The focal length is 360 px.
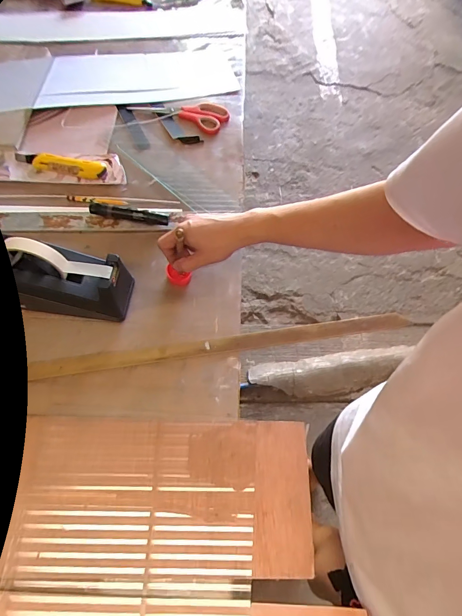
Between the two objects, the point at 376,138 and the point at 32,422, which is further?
the point at 376,138

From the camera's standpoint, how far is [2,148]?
670 mm

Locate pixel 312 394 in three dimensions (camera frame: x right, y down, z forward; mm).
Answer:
(287, 305, 1278)

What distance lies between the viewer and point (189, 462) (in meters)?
0.511

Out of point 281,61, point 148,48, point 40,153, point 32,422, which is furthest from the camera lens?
point 281,61

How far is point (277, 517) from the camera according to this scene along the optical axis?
18.13 inches

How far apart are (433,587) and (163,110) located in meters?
0.839

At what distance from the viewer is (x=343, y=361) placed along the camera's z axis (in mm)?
1340

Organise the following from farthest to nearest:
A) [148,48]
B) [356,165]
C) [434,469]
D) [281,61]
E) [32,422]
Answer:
[281,61] → [356,165] → [148,48] → [32,422] → [434,469]

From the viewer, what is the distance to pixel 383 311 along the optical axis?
4.813ft

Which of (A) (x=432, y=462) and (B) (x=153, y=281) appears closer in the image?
(A) (x=432, y=462)

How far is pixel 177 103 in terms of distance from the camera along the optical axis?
2.484ft

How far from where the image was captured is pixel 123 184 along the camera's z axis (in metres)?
0.664

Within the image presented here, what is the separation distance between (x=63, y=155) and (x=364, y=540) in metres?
0.767

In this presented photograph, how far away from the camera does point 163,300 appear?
22.64 inches

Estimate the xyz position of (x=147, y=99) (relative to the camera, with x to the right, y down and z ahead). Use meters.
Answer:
(-0.175, -0.437, 0.761)

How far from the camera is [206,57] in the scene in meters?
0.864

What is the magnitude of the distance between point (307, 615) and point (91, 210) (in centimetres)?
64.7

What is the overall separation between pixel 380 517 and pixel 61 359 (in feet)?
1.474

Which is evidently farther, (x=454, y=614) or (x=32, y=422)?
(x=32, y=422)

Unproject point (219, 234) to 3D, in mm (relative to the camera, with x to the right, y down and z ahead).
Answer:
(-15, -98, 486)

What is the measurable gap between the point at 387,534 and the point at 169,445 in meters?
0.293

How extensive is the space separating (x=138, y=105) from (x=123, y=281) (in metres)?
0.443
